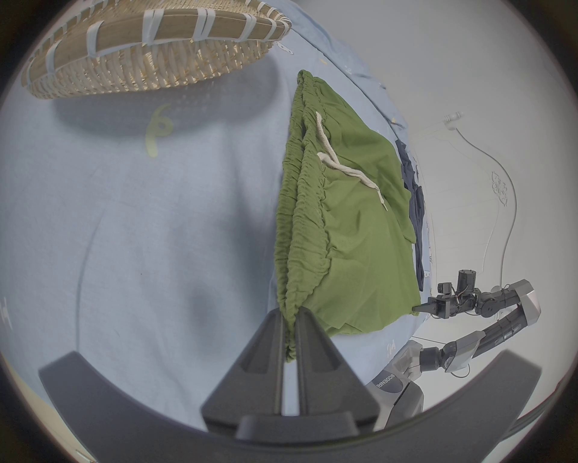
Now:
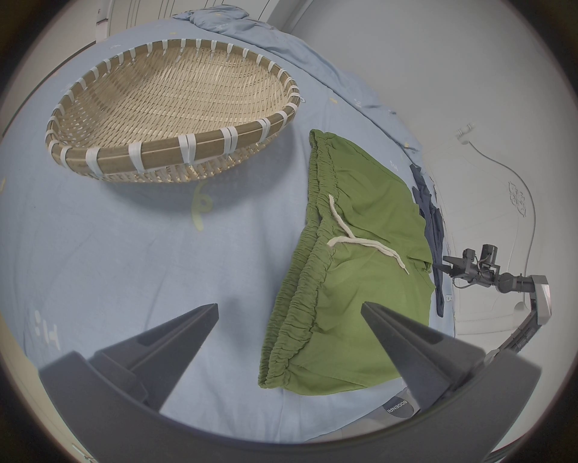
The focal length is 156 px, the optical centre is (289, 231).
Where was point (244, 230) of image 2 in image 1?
[211, 160]
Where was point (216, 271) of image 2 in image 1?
[168, 208]
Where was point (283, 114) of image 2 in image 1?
[272, 21]
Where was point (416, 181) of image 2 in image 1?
[400, 156]
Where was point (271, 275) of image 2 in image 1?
[244, 218]
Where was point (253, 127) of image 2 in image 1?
[236, 16]
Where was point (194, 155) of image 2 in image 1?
[156, 30]
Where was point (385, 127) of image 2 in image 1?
[374, 99]
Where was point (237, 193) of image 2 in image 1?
[206, 119]
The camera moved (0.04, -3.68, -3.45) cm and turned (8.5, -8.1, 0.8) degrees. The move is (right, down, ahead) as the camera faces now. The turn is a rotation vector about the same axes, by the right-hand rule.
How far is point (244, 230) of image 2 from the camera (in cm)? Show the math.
Match in image 1: (211, 160)
Lens distortion: too large to triangulate
Estimated depth ≈ 15.7 cm
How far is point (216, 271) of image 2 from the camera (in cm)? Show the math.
Match in image 1: (168, 208)
Lens distortion: too large to triangulate
Estimated depth ≈ 13.2 cm
